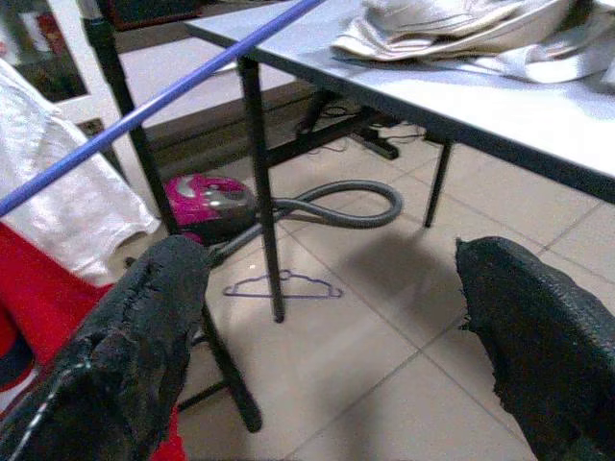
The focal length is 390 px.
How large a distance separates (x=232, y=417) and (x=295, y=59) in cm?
76.4

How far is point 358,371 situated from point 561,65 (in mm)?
771

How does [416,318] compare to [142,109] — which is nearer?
[142,109]

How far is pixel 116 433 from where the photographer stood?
6.0 centimetres

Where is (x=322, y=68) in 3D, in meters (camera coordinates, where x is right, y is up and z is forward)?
(0.018, 0.162, 0.405)

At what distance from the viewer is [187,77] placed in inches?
10.78

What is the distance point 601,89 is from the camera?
1.050ft

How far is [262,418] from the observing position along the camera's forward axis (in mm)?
856

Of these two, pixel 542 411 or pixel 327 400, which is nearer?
pixel 542 411

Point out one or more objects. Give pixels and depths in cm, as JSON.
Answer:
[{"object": "pink vacuum cleaner", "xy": [211, 202], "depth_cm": 128.1}]

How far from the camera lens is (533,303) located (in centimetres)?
7.2

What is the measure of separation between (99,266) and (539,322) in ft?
1.794

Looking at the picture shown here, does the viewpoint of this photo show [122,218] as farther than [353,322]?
No

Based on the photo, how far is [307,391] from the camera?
2.943 feet

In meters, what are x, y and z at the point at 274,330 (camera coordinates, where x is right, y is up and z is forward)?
(-0.081, -0.281, 1.031)

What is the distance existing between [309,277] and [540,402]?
1.117 m

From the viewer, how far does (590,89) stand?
1.057 feet

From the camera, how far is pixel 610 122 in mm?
285
